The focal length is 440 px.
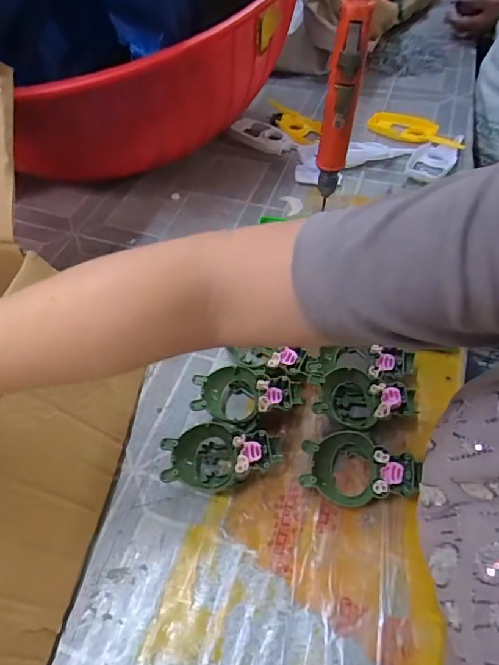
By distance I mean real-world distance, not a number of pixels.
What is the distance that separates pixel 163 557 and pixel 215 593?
5.1 cm

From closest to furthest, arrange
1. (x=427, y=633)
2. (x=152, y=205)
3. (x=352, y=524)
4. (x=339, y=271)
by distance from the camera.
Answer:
(x=339, y=271), (x=427, y=633), (x=352, y=524), (x=152, y=205)

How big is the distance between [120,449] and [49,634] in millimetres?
145

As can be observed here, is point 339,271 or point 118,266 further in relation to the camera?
point 118,266

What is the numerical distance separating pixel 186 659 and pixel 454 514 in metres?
0.219

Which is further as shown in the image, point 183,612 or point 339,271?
point 183,612

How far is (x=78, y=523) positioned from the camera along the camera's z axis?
0.357m

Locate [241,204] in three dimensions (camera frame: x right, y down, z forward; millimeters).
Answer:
(-11, -187, 646)

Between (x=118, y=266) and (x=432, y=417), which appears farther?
(x=432, y=417)

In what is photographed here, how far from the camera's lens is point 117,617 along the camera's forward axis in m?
0.338

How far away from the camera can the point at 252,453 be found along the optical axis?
1.271 ft

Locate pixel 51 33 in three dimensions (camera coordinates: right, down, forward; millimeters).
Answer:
(-217, -328, 486)

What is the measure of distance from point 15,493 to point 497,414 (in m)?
0.326

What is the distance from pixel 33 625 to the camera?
1.032 feet

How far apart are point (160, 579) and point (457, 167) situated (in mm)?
695

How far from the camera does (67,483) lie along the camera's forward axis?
359mm

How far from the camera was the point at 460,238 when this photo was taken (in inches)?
7.55

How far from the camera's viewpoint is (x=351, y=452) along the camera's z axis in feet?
1.335

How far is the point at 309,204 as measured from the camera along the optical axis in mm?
647

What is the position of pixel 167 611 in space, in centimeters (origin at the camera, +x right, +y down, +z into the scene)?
(-6.3, 21.3, 33.8)

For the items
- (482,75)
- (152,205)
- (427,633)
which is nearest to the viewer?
(427,633)

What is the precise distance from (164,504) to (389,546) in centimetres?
19.2

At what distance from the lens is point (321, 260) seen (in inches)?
8.36
